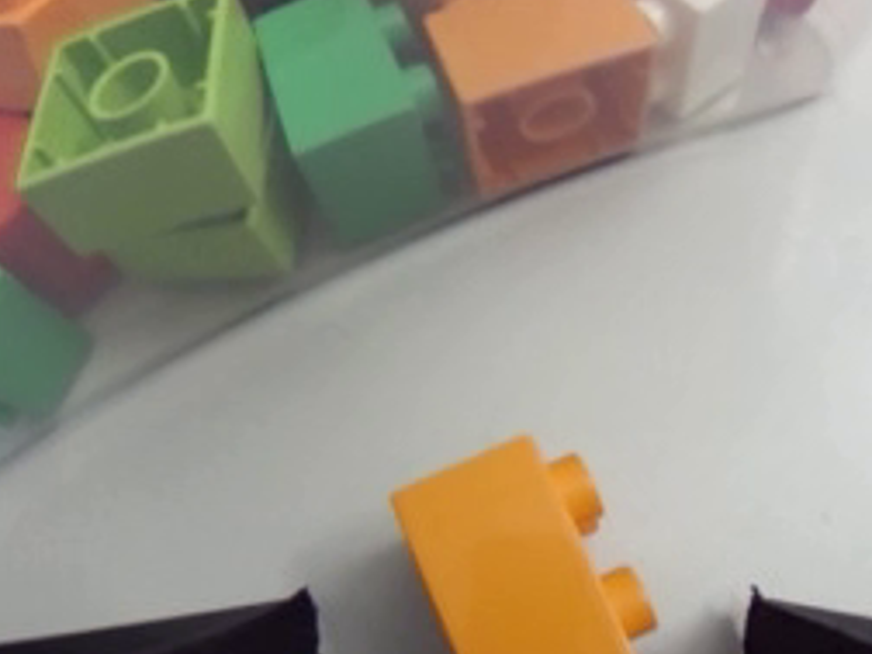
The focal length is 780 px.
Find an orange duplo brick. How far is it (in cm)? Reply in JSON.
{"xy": [517, 583], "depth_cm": 9.0}
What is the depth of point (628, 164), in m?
0.138
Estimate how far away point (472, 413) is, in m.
0.128
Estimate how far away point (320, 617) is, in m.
0.120
